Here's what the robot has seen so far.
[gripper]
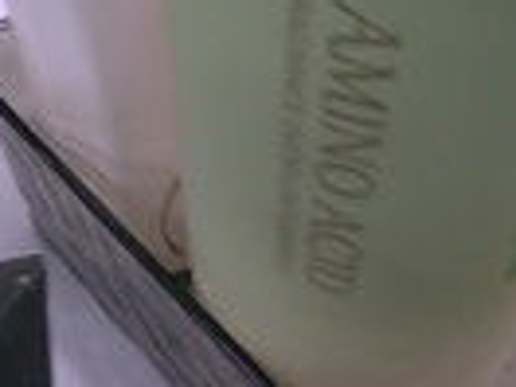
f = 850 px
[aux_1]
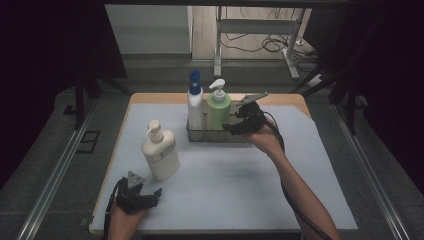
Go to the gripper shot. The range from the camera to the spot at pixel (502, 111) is 3.9 inches.
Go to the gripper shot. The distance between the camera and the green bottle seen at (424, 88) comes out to 3.9 inches.
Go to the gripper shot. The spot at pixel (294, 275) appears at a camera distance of 5.4 inches.
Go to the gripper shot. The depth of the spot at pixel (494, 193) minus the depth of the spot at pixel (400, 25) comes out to 0.8 inches.
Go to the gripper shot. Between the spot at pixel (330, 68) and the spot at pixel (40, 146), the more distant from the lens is the spot at pixel (40, 146).
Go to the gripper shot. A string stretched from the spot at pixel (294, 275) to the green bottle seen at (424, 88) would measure 1.9 inches.
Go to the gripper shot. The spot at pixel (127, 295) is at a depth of 8.7 inches.
